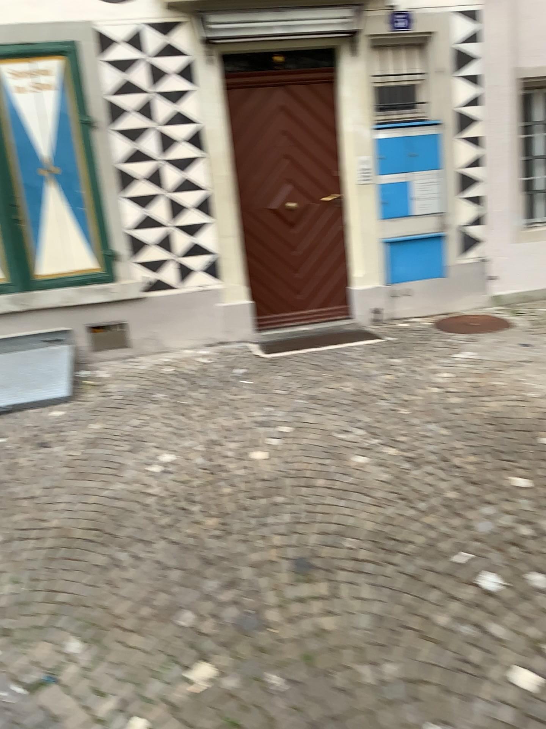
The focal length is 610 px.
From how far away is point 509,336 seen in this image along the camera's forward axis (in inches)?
194

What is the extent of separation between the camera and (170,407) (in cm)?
423

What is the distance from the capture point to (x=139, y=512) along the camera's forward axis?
115 inches

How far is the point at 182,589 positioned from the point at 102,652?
37 centimetres

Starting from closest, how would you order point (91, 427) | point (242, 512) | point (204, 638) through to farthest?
point (204, 638) < point (242, 512) < point (91, 427)

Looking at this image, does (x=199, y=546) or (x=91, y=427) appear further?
(x=91, y=427)

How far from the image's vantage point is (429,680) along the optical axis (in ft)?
6.01

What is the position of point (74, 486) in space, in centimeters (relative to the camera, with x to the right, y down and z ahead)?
(-108, 67, 327)

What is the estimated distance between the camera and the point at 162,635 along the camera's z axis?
7.00ft

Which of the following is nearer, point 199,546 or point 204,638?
point 204,638

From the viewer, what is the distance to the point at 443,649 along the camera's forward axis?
6.36 ft

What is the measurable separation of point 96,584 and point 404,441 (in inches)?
67.9

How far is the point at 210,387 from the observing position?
451cm

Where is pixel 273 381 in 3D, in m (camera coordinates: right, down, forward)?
(-0.01, 0.14, 4.45)

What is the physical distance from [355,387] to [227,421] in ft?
3.04

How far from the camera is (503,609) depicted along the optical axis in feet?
6.79

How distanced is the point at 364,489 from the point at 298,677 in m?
1.12

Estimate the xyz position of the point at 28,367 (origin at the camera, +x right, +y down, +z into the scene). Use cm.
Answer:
(-197, 4, 488)

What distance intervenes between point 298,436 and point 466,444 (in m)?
0.93

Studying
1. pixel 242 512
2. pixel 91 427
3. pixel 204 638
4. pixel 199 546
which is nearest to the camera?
pixel 204 638

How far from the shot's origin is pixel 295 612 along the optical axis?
217 centimetres

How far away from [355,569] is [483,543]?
0.52 m
